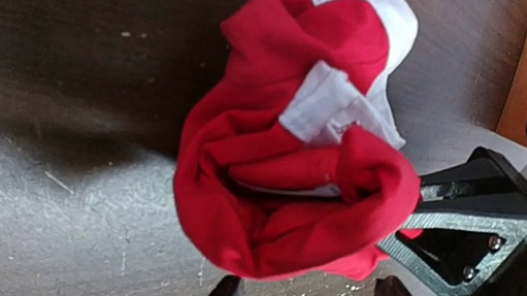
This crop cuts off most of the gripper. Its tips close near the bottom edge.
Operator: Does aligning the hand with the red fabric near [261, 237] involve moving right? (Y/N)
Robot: N
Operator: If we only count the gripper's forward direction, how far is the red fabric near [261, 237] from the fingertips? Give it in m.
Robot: Still 0.010 m.
